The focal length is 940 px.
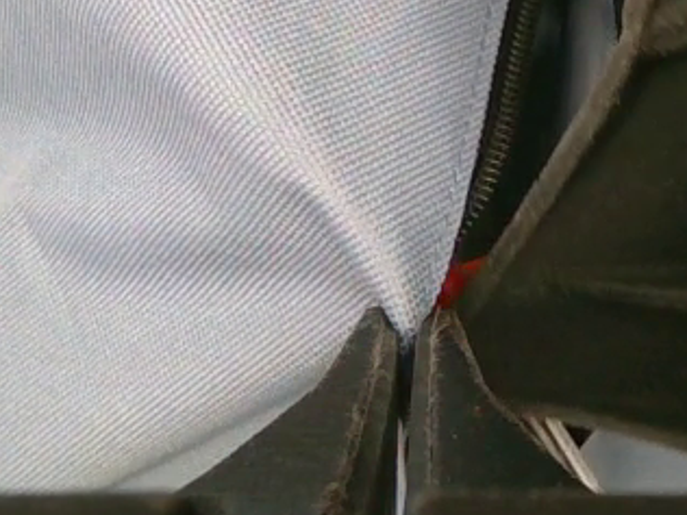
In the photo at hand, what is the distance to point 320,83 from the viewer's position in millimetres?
159

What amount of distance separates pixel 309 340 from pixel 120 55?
0.06m

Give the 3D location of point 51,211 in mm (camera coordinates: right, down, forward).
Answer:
(-56, -9, 191)

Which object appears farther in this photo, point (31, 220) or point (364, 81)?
point (31, 220)

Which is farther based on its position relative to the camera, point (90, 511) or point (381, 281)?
point (381, 281)

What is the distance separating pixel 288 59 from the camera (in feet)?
0.53

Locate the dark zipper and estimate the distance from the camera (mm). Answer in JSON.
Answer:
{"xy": [516, 94], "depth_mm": 156}

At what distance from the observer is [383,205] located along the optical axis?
0.15 metres

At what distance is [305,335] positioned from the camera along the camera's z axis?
165 millimetres

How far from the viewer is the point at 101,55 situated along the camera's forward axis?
0.18 meters

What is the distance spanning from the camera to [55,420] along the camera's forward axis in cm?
19.5

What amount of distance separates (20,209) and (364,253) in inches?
3.13

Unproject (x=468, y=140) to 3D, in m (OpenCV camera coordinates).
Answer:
(0.021, -0.020, 0.155)

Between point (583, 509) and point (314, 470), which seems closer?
point (583, 509)

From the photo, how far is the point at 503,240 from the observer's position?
0.15 metres

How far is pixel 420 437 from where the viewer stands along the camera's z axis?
95 mm

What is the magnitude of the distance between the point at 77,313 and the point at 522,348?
0.294 ft
